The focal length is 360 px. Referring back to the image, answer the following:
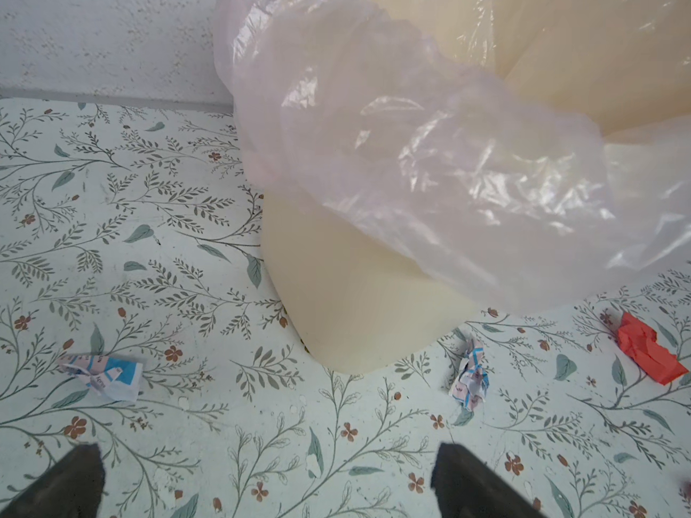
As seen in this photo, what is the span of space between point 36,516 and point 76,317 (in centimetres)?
29.9

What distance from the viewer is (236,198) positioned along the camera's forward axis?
41.8cm

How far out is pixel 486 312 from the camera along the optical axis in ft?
1.42

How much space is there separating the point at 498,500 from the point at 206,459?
0.833 ft

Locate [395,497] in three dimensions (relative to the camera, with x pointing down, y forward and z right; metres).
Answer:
(0.179, 0.303, 0.037)

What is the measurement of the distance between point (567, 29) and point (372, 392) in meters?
0.29

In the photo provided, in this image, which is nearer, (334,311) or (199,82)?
(334,311)

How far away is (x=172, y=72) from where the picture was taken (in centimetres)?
47.2

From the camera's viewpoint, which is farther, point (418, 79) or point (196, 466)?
point (196, 466)

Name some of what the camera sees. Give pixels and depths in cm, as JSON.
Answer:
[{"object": "pale scrap", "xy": [105, 374], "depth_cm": 25.8}]

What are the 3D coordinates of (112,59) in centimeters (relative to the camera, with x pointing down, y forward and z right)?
(-25.7, 43.8, -31.7)

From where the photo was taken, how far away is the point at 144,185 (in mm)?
388

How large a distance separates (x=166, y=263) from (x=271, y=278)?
11.1 cm

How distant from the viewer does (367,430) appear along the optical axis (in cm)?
32.3

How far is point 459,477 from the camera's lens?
0.303ft

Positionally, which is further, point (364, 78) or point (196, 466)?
point (196, 466)

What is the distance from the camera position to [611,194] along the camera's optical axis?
11.2 centimetres

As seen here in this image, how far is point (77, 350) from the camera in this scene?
0.902ft
